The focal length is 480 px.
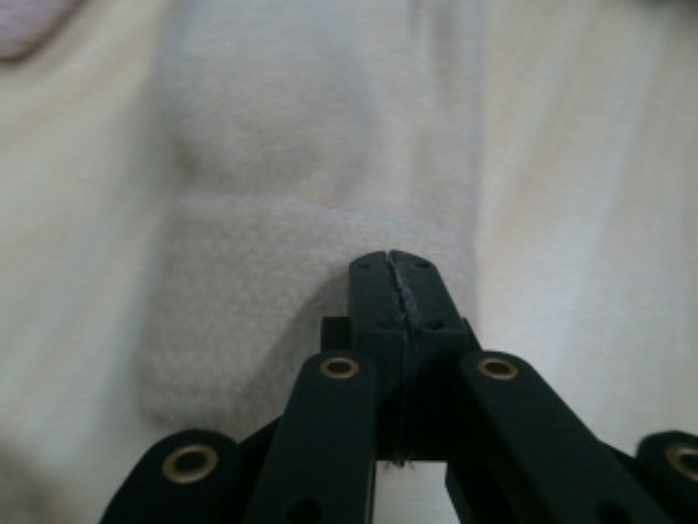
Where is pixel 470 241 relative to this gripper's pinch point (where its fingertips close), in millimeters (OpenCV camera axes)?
(25, -13, 21)

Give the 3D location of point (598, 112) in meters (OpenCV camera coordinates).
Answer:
(0.083, -0.050, 0.157)

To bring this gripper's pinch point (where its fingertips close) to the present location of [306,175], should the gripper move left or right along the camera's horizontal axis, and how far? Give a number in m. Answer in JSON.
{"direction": "left", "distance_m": 0.020}

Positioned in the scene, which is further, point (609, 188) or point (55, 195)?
point (609, 188)

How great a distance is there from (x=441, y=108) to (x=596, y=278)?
0.227 feet

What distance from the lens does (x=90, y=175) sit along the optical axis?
4.97 inches

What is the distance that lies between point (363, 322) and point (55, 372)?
77mm

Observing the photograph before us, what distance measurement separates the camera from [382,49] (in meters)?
0.155

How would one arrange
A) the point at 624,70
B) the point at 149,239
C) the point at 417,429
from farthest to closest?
1. the point at 624,70
2. the point at 149,239
3. the point at 417,429

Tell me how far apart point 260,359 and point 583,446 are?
0.060 metres

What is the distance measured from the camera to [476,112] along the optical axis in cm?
15.1

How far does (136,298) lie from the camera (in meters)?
0.117

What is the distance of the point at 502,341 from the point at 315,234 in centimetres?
5.9

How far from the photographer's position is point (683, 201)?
5.87 inches

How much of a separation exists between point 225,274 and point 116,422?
4.4cm

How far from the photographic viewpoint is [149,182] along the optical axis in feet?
0.420

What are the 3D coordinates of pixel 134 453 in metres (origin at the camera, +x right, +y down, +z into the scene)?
(-0.048, 0.043, 0.105)

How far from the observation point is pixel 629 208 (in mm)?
146

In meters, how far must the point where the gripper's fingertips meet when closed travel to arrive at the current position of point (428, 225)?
0.028

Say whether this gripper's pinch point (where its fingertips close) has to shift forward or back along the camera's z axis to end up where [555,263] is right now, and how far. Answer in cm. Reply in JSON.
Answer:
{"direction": "forward", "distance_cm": 2.2}

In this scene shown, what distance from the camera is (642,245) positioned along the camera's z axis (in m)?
0.142

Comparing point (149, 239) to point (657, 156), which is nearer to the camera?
point (149, 239)

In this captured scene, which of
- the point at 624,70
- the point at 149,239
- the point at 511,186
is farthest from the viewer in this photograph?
the point at 624,70

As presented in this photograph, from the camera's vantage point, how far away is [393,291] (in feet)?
0.297

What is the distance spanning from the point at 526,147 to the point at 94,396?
0.138 metres

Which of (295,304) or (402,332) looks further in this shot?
(295,304)

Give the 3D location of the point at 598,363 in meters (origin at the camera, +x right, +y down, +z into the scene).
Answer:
(0.067, 0.027, 0.127)
